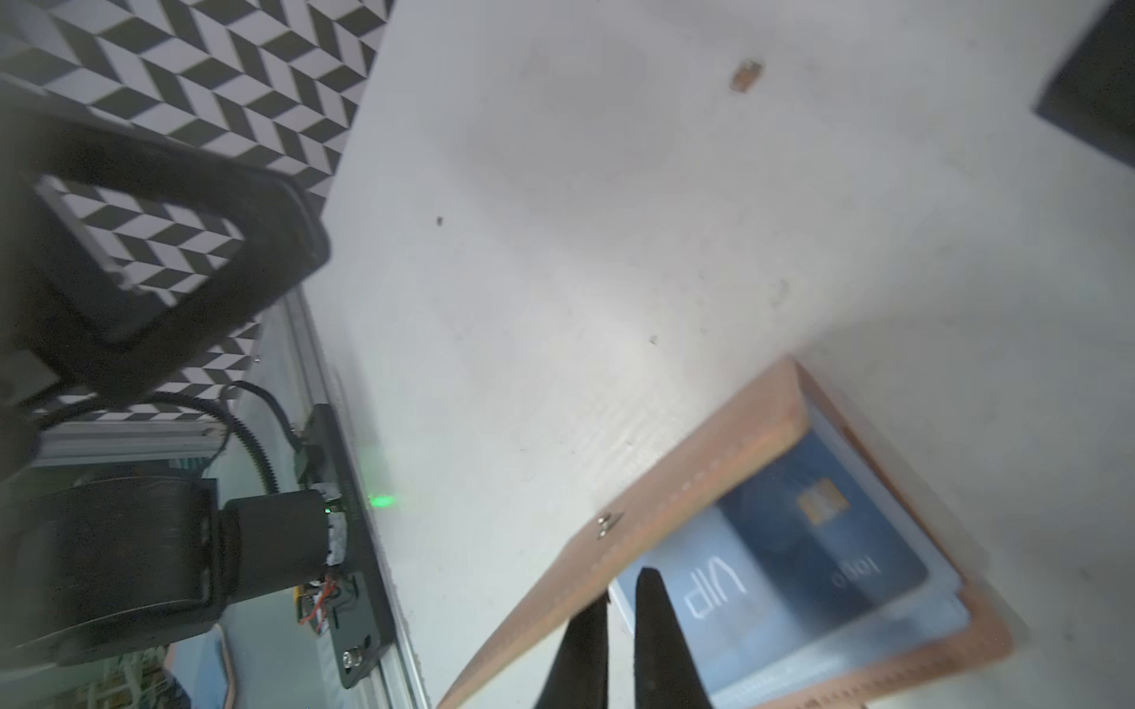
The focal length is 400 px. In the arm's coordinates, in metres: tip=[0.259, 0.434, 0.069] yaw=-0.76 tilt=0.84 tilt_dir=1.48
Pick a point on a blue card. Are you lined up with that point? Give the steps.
Blue card: pixel (798, 539)
Going straight down, the gripper lands at: (586, 590)
Offset right in the image ≈ 0.040 m
Offset up in the image ≈ 0.006 m
Image right, in the arm's axes = (cos(yaw), sin(yaw)) = (cos(-0.76), sin(-0.76)) = (0.725, -0.689)
Image up, in the arm's axes = (-sin(yaw), cos(yaw)) = (0.689, 0.725)
Move = offset right × image right + offset up × image up = 0.040 × (0.725, -0.689) + 0.006 × (0.689, 0.725) = (0.033, -0.023) m
Goal = tip + move = (0.259, 0.434) + (0.033, -0.023) = (0.292, 0.411) m
Length of the move = √(0.033² + (-0.023)²) = 0.040 m
Lined up (within 0.02 m)? 0.040 ≥ 0.02, so no
